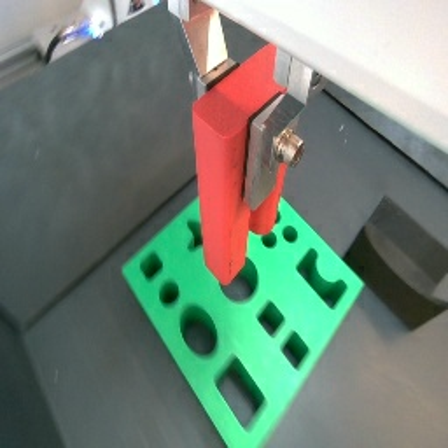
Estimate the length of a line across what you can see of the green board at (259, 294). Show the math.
Physical size ≈ 23.0 cm
Opposite edges: (180, 366), (321, 238)
Apparent size = √((321 - 180)² + (366 - 238)²) = 190 px
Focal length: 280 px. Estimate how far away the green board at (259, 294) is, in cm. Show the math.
Depth = focal length · physical size / apparent size = 280 · 23.0 / 190 = 33.9 cm
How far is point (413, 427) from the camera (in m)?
0.337
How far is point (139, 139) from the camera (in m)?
0.428
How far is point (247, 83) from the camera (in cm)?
13.1
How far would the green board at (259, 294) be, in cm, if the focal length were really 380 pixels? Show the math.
Depth = focal length · physical size / apparent size = 380 · 23.0 / 190 = 46.0 cm
